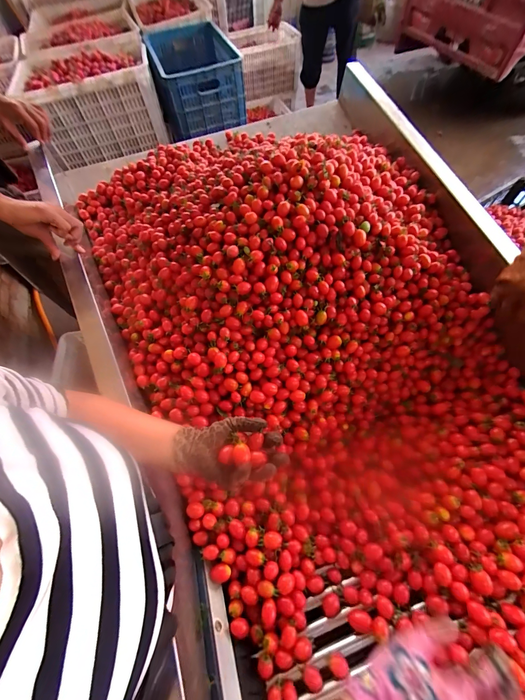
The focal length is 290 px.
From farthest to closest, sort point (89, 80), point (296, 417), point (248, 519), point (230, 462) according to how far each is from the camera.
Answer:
point (89, 80), point (296, 417), point (248, 519), point (230, 462)

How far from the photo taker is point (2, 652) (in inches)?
5.51

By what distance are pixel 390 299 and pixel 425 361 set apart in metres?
0.184

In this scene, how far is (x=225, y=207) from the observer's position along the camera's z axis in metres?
0.616

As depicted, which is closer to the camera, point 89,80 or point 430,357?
point 430,357

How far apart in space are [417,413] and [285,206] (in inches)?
21.13

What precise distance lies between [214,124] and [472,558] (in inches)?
64.39

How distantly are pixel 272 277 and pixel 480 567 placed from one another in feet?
1.933

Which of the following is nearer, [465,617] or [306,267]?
[465,617]

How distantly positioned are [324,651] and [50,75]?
1.881 meters

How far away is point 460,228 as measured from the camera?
2.278 ft

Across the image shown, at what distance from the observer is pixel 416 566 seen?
462mm

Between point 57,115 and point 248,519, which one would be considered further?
point 57,115

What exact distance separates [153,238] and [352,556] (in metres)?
0.774

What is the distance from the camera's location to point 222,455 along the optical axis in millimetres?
410

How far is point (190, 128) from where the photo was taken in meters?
1.270

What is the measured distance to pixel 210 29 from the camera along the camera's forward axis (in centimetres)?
130.0

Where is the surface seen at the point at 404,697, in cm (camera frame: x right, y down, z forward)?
(13.8, 33.9, 27.9)

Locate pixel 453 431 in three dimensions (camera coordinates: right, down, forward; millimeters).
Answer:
(387, 166, 578)

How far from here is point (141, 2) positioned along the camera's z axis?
1.438 metres

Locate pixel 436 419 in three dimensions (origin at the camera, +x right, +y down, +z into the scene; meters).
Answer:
(0.383, 0.153, 0.629)

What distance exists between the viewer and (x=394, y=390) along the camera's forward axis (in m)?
0.640

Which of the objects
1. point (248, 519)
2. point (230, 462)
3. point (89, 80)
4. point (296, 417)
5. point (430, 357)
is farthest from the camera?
point (89, 80)
